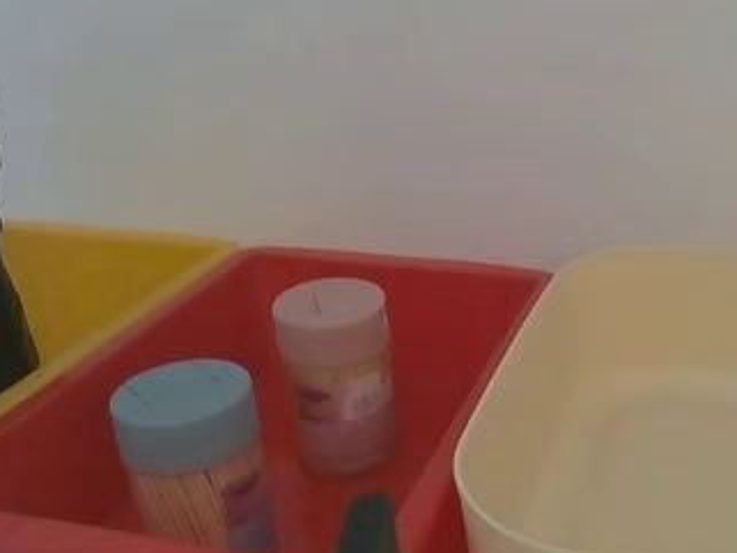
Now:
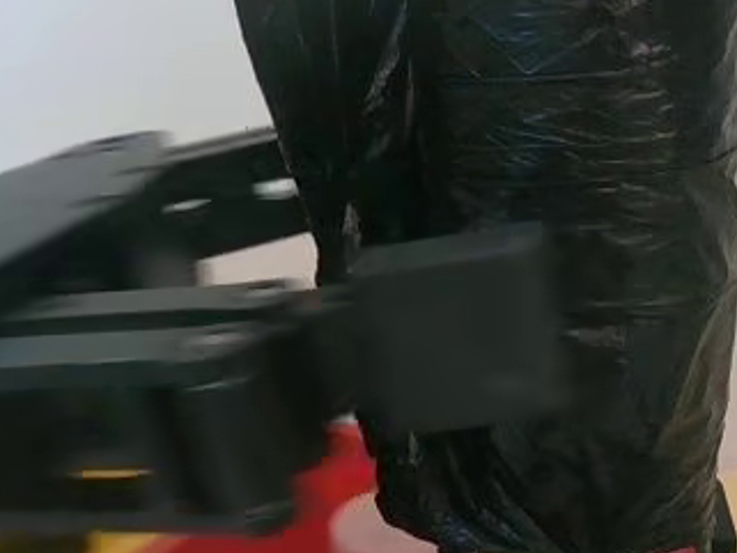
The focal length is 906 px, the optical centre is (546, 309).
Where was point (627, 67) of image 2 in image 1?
moved
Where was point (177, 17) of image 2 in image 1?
out of view
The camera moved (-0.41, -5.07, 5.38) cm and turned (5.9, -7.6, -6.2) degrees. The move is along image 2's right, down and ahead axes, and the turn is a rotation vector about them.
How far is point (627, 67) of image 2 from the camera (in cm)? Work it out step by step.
Match in image 1: it moved, so can't triangulate
Depth by eye ≈ 10.2 cm
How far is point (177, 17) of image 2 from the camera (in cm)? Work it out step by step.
Match in image 1: out of view, so can't triangulate
Depth by eye ≈ 51.8 cm
